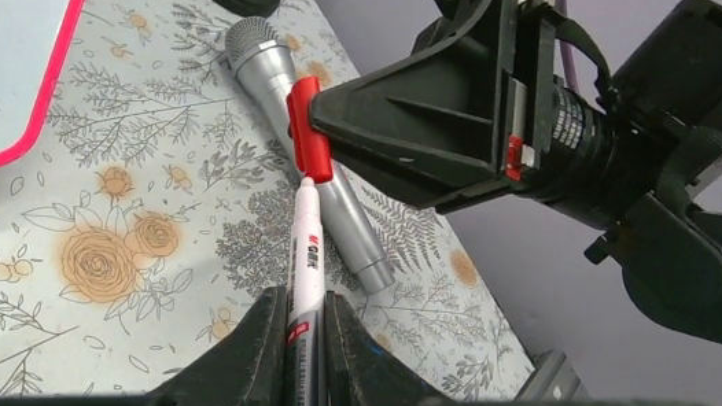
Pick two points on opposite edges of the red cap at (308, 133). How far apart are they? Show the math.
Physical span ≈ 4.1 cm
Edges: (300, 80), (317, 183)
Span in pixels = √((317 - 300)² + (183 - 80)²) = 104 px
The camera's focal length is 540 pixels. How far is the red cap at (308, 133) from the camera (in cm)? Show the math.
Distance from the camera = focal length · physical span / span in pixels = 540 · 4.1 / 104 = 21.3 cm
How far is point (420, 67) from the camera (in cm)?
23.3
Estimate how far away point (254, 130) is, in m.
0.420
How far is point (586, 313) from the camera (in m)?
0.559
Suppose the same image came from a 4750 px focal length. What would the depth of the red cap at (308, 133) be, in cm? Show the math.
Distance from the camera = focal length · physical span / span in pixels = 4750 · 4.1 / 104 = 187.3 cm
